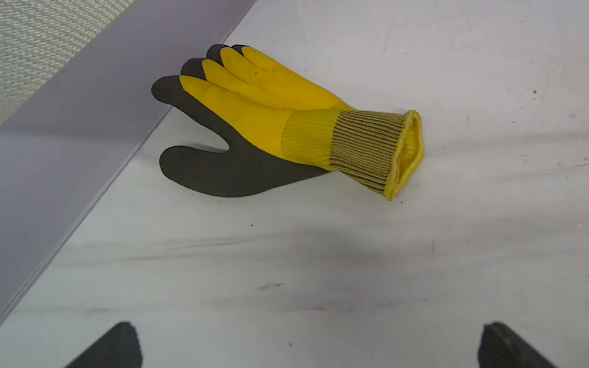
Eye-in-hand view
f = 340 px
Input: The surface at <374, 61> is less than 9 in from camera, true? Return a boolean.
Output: false
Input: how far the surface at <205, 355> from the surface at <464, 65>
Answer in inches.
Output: 11.4
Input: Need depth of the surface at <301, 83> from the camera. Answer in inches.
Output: 11.9
